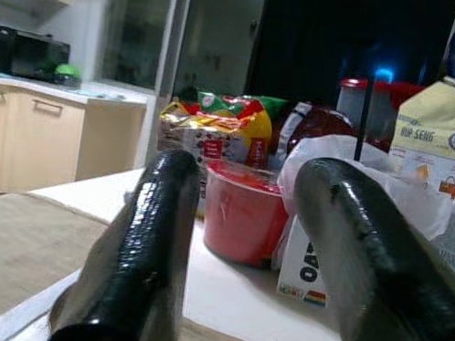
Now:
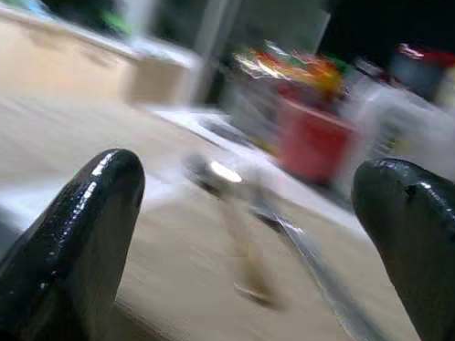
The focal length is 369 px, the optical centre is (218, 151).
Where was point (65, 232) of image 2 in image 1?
on the gripper
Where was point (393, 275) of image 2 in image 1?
on the gripper
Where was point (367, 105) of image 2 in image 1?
hidden
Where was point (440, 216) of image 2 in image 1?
on the gripper
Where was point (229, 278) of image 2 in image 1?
out of view
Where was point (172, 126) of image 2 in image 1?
hidden
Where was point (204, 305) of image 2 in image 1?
out of view
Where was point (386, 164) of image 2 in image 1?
on the gripper
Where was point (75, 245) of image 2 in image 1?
on the gripper
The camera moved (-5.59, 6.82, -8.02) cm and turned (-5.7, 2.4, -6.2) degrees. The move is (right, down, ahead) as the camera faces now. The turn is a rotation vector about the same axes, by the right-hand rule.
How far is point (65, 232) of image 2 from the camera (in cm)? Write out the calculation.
Match in image 1: it moves with the camera, so can't triangulate
Depth by eye ~ 6.2 cm
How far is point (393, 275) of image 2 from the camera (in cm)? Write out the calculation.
Match in image 1: it moves with the camera, so can't triangulate
Depth by eye ~ 8.6 cm
